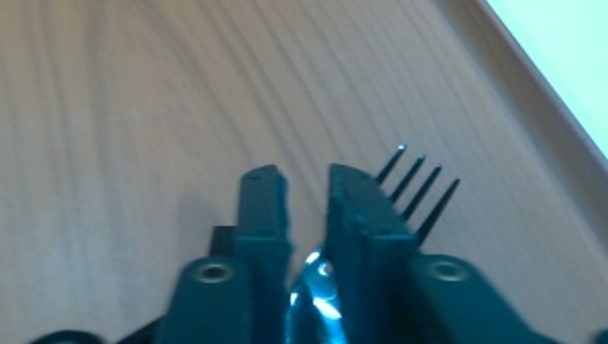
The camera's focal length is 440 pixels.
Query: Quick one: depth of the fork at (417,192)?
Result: 14.5 centimeters.
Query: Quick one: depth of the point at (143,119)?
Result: 14.8 centimeters.
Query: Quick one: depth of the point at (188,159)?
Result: 14.4 centimeters.
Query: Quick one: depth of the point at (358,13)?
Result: 17.2 centimeters.
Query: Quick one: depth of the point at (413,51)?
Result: 16.6 centimeters.
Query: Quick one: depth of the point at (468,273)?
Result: 7.2 centimeters.
